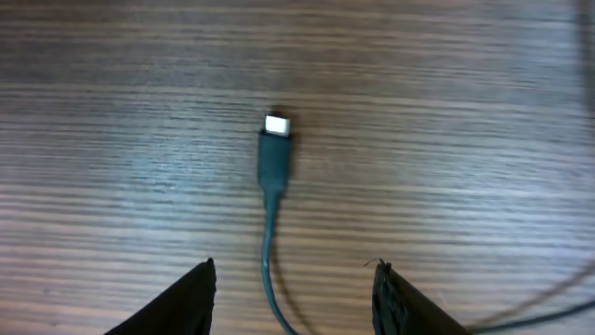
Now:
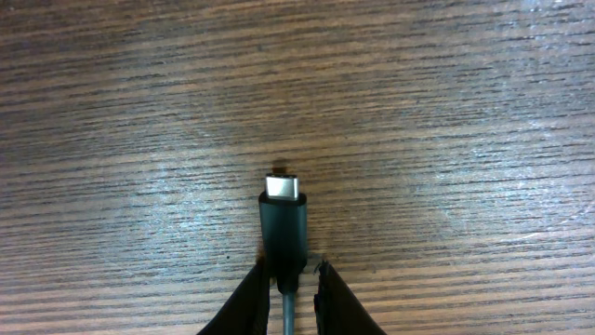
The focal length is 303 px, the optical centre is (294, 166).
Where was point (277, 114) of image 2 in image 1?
[282, 71]
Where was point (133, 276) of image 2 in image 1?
[155, 185]
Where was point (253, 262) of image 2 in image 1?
[249, 184]
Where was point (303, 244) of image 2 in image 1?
[287, 170]
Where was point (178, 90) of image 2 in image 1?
[215, 43]
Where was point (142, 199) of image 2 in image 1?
[174, 122]
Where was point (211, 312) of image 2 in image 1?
[210, 222]
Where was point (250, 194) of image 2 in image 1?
[254, 129]
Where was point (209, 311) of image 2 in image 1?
[208, 221]
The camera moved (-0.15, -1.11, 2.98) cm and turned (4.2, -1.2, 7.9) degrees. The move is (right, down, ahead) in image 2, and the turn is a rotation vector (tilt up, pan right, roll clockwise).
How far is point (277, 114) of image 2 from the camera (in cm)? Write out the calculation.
Same point in image 1: (282, 71)
Lens distortion: small
Without the rotation = (282, 71) rotated by (-4.2, 1.2, -7.9) degrees = (277, 97)
Disparity in y = 97 - 114 = -17 px
Pixels from centre = 97 - 166 = -69 px
Depth = (focal length * move down - pixels from centre * move ahead) / disparity = (303 * (-1.11) - (-69) * 2.98) / (-17) = (-336.33 - (-205.62)) / (-17) = -130.71 / (-17) = 7.7 cm
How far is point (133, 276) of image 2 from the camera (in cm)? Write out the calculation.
Same point in image 1: (155, 185)
Lens distortion: small
Without the rotation = (155, 185) rotated by (-4.2, 1.2, -7.9) degrees = (167, 226)
Disparity in y = 226 - 276 = -50 px
Pixels from centre = 226 - 166 = 60 px
Depth = (focal length * move down - pixels from centre * move ahead) / disparity = (303 * (-1.11) - 60 * 2.98) / (-50) = (-336.33 - 178.8) / (-50) = -515.13 / (-50) = 10.3 cm
